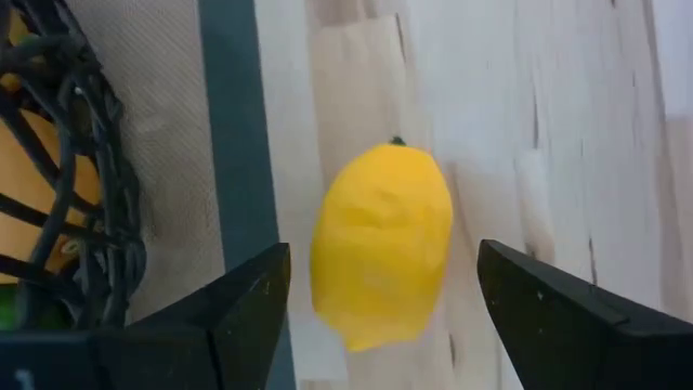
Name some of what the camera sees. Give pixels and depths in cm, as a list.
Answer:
- yellow lemon [381,244]: 10.3 cm

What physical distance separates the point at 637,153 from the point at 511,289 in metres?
0.090

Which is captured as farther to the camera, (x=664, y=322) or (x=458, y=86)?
(x=458, y=86)

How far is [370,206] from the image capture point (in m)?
0.105

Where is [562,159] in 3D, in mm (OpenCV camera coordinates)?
(82, -15, 135)

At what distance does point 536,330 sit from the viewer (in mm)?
79

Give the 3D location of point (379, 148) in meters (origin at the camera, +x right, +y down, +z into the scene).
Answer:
(0.010, -0.016, 0.117)

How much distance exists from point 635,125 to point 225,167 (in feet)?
0.539

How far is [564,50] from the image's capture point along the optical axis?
13.5 cm

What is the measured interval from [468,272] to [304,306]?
69 millimetres

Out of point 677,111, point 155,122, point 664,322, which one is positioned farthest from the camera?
point 155,122

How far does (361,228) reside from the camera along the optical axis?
104 mm

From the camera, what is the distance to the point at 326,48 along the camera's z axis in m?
0.147

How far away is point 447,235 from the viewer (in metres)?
0.109

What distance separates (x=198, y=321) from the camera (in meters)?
0.061

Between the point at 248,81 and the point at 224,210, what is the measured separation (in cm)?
5.7

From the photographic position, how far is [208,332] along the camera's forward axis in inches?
2.37
